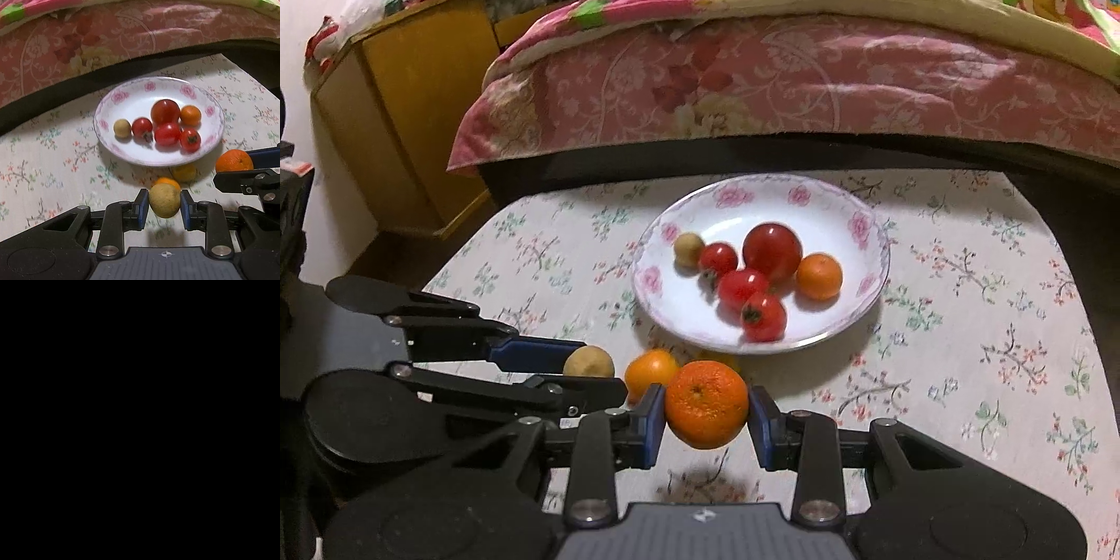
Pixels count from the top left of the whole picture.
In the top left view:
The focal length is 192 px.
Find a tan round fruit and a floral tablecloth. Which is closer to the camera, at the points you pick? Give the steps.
Tan round fruit: at (122, 128), depth ≈ 24.9 cm
Floral tablecloth: at (26, 171), depth ≈ 22.3 cm
Compare the depths: 22.3 < 24.9
Answer: floral tablecloth
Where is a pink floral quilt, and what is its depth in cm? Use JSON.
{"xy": [90, 36], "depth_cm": 25.8}
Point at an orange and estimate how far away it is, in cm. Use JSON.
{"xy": [234, 161], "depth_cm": 15.7}
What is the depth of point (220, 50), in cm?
39.5
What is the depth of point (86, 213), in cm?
9.1
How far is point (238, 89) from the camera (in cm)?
36.8
